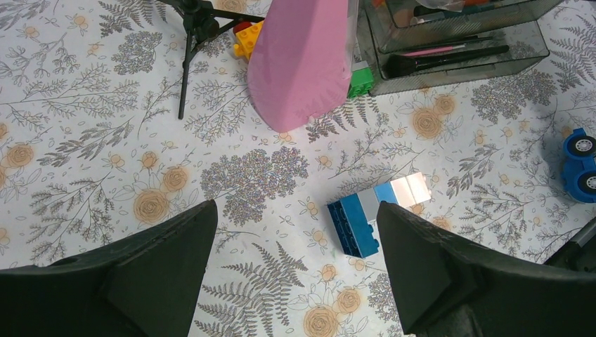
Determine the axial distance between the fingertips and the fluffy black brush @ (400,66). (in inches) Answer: 11.2 in
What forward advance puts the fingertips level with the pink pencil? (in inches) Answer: 12.7 in
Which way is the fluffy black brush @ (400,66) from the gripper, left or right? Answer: right
